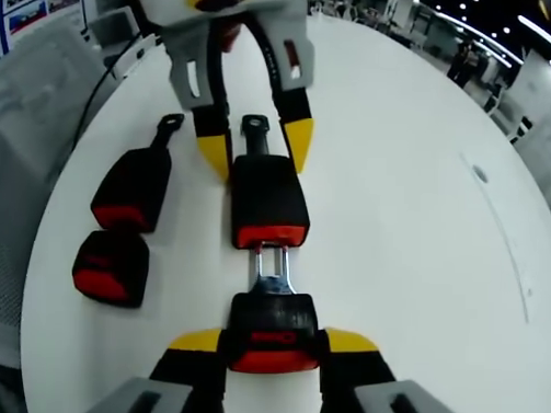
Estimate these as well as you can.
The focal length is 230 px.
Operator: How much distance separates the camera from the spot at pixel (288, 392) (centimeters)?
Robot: Close to 10.7 centimeters.
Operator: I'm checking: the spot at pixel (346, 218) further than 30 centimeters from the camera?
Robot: no
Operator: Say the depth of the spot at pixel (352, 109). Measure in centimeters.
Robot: Its depth is about 29.8 centimeters.
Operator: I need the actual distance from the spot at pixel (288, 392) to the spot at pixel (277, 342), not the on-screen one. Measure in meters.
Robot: It's about 0.047 meters.
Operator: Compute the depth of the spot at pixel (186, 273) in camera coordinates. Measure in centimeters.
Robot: Approximately 14.3 centimeters.
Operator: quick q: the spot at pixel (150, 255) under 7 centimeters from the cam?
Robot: no
